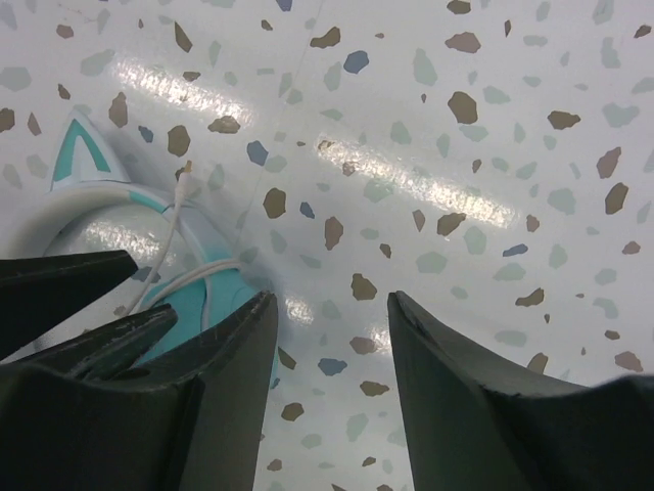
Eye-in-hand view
greater camera distance (the point at column 611, row 248, the point at column 220, row 388)	the point at column 611, row 248
distance camera to the point at column 392, row 259	25.8 centimeters
the point at column 311, row 451 distance to camera	27.6 centimeters
the point at column 64, row 71 distance to camera	24.4 centimeters
the point at column 338, row 409 distance from lens	27.2 centimeters
distance from camera to the point at column 339, row 73	24.3 centimeters
the point at column 64, row 71 ↔ the point at column 311, row 451 distance	29.2 centimeters
